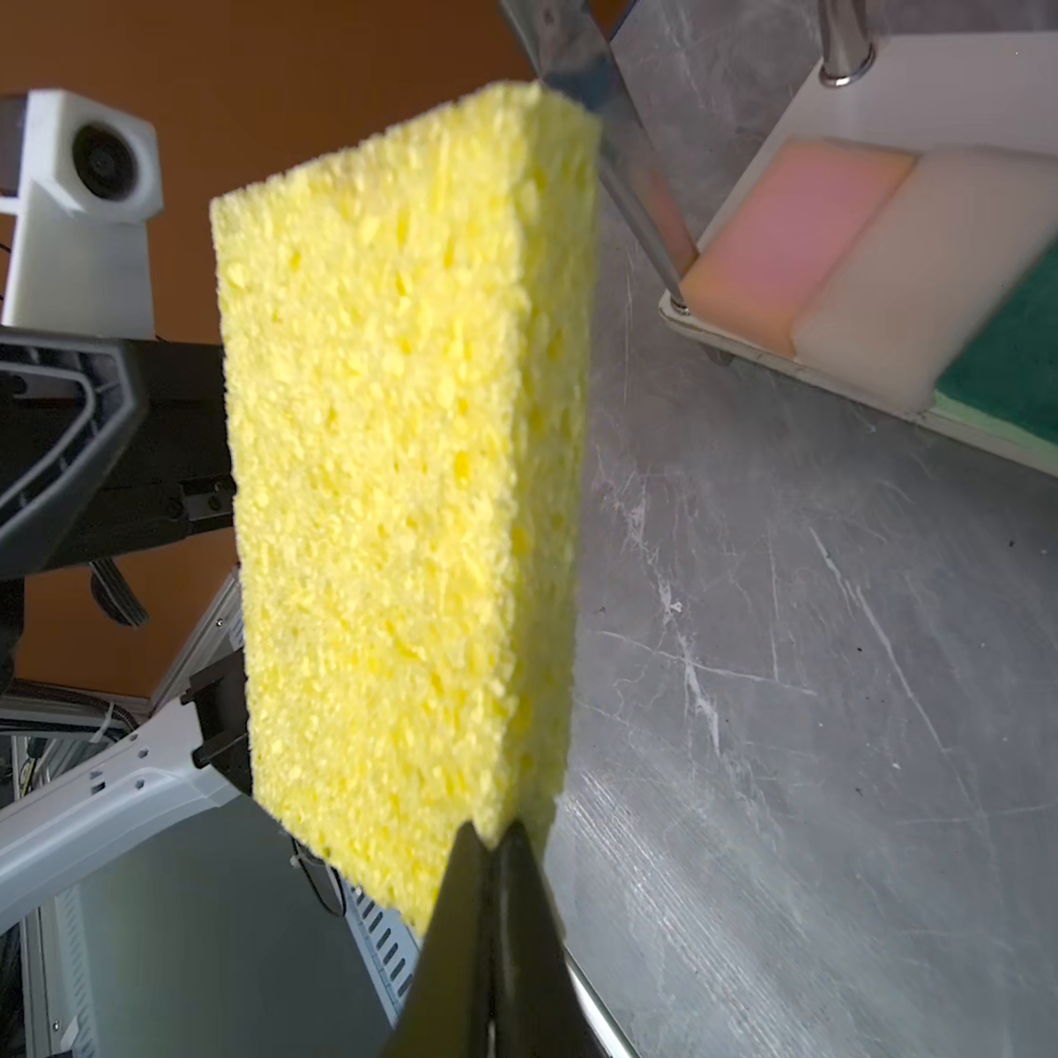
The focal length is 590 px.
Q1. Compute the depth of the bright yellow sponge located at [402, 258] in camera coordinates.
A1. 8.2 cm

